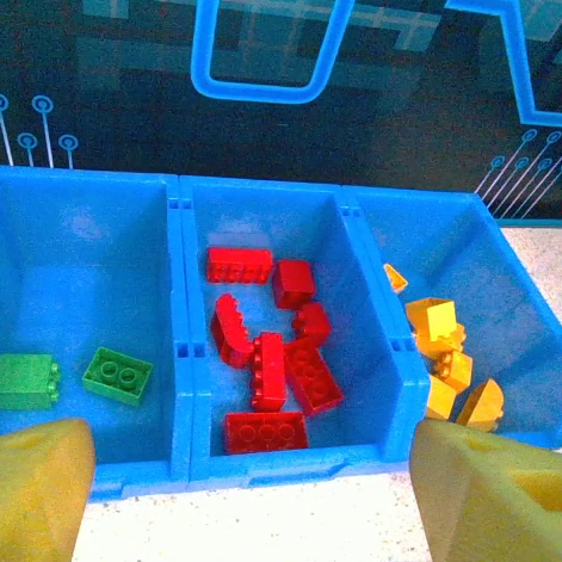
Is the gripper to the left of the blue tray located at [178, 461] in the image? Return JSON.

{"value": false}

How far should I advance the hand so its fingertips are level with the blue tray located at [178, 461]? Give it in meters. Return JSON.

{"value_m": 0.141}

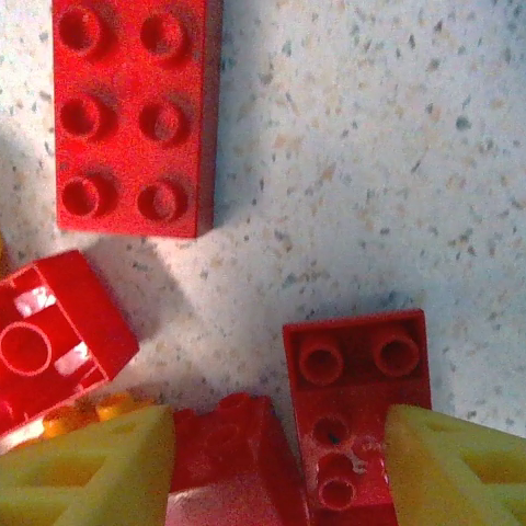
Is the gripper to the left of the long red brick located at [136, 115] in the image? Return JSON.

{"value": false}

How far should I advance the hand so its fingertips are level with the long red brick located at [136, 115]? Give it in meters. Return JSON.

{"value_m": 0.021}

